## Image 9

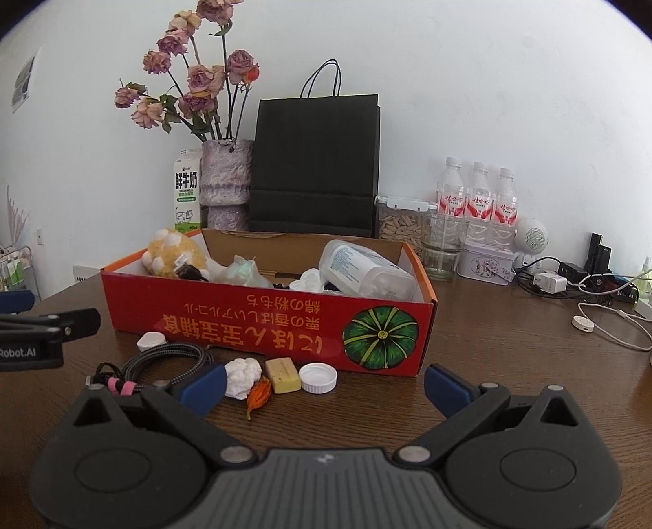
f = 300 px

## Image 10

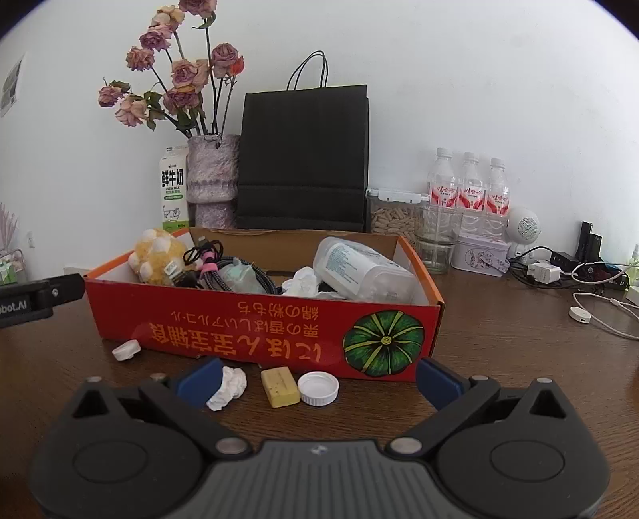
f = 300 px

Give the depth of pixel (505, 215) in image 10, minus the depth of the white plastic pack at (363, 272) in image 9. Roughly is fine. 26 centimeters
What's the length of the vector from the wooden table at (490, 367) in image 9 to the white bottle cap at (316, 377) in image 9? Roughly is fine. 17 centimeters
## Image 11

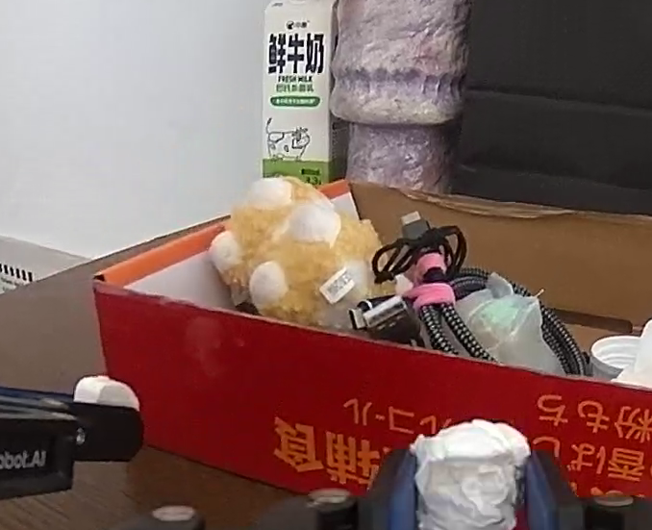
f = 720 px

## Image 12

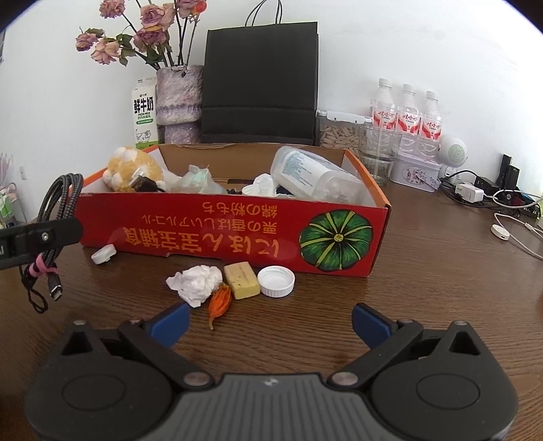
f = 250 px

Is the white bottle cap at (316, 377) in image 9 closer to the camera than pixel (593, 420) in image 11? no
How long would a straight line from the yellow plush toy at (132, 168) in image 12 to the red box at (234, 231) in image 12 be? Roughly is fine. 13 centimeters
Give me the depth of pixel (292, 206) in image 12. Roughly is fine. 18 centimeters
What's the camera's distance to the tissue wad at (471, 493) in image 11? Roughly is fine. 13 centimeters
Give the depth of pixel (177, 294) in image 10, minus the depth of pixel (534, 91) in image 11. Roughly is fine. -33 centimeters
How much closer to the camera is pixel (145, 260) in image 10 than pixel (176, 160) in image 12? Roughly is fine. 15 centimeters
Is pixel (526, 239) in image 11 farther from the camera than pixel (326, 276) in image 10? yes
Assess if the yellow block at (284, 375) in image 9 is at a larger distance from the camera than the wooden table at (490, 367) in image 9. no
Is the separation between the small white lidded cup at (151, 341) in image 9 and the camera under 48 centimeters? yes
